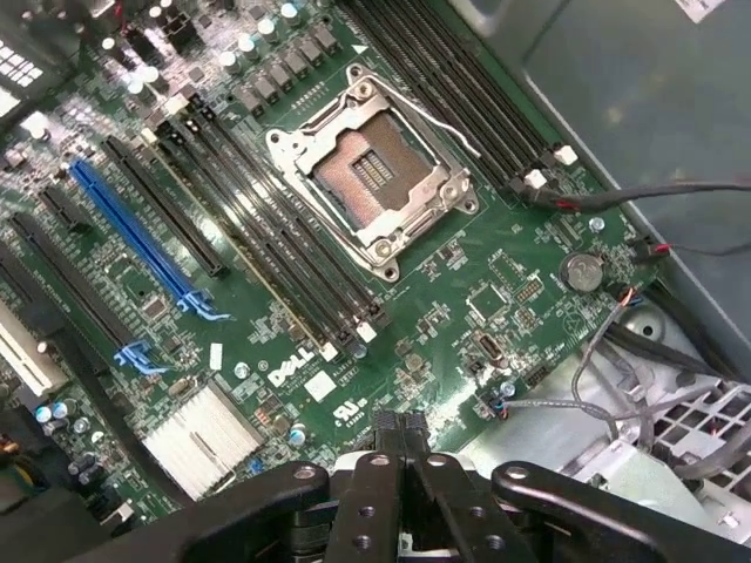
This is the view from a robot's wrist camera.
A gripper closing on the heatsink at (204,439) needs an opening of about 0.047m.
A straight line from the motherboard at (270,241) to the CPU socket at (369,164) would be 0.066m long.
